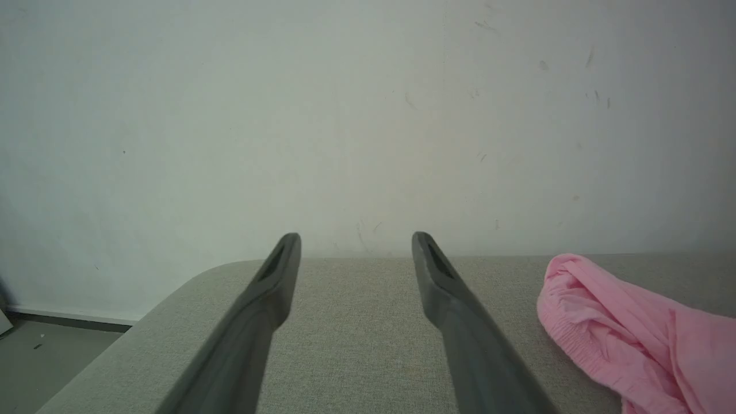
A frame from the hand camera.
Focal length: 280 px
camera to pixel (53, 322) distance pls -> 89.7 cm
Tell me if pixel (370, 379) is beyond 30 cm from the camera. -> no
Looking at this photo, what's the depth of pixel (548, 102)? -> 41.8 cm
What's the camera depth reading for pixel (483, 223)? -> 51.5 cm
I'd like the distance from the camera to pixel (418, 134). -> 46.8 cm
